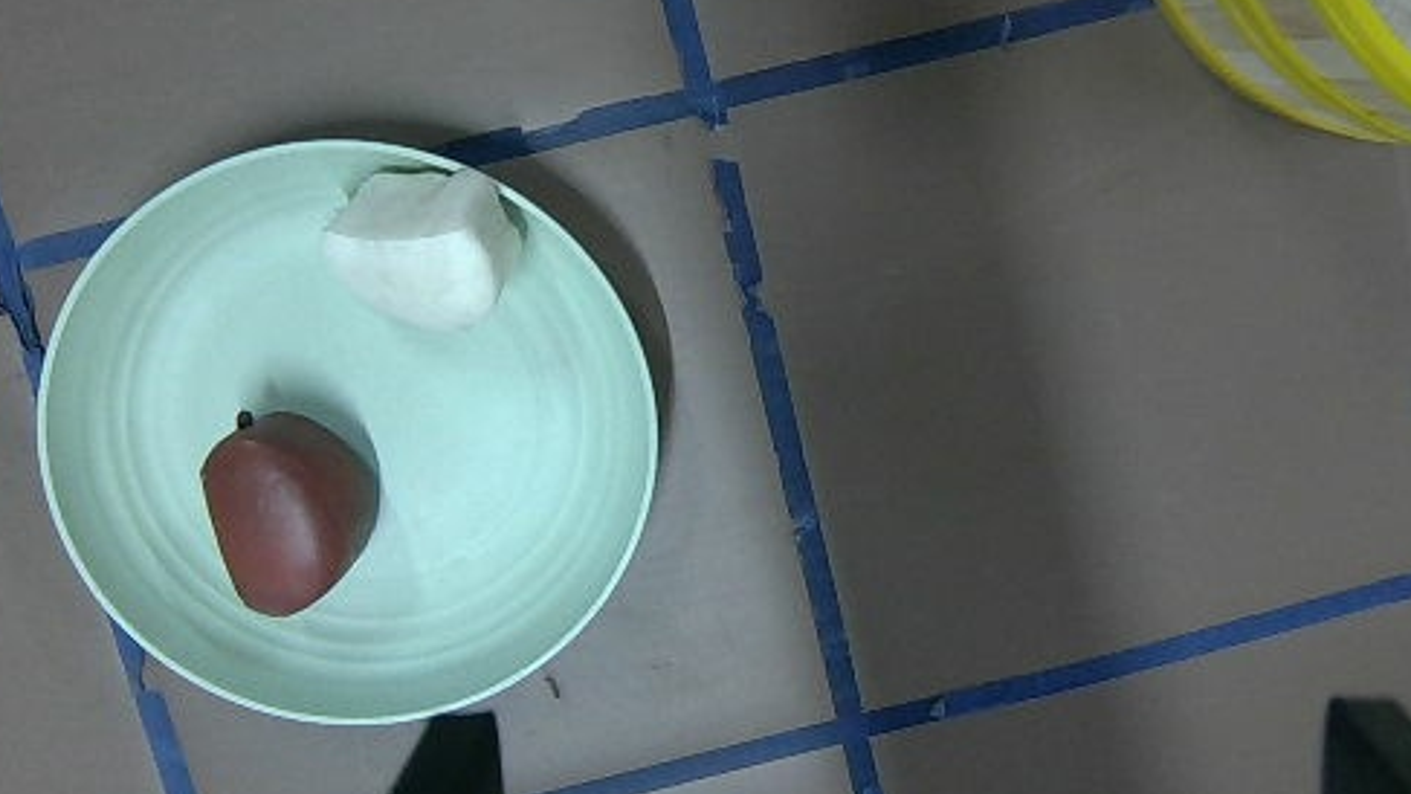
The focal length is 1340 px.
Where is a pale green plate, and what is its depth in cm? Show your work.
Position in the image: (505, 430)
Edges: (39, 431), (656, 431)
Apparent span = 656 - 39 = 617 px
True span ≈ 19.8 cm
Depth = focal length * true span / apparent span = 1340 * 19.8 / 617 = 43.0 cm
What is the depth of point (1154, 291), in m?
0.480
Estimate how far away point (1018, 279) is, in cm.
47.6
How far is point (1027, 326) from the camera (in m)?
0.479
